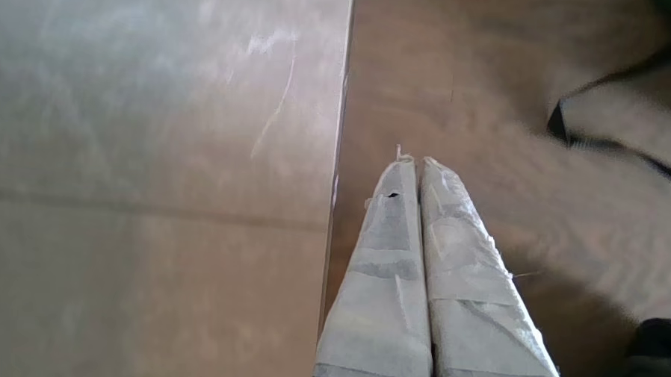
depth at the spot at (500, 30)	22.5 in
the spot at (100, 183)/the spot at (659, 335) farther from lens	the spot at (100, 183)
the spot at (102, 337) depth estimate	23.8 in
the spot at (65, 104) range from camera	24.1 in
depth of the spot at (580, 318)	22.0 in
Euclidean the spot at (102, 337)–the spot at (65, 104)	11.3 in
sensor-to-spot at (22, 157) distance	24.2 in
